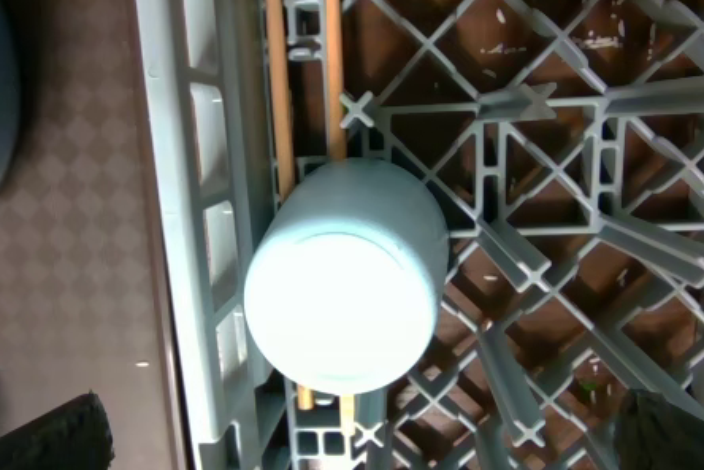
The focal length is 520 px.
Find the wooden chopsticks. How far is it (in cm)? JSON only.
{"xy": [276, 94], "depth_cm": 21.7}
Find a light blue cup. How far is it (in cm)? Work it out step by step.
Pixel: (343, 289)
Opposite edges: (265, 233), (436, 319)
Span in pixels = sqrt((436 - 265)^2 + (319 - 233)^2) = 191 px
Physical span ≈ 5.5 cm
Depth = focal length * physical span / span in pixels = 520 * 5.5 / 191 = 15.0 cm
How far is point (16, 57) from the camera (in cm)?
23.9
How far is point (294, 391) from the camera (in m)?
0.254
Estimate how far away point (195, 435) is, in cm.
17.1
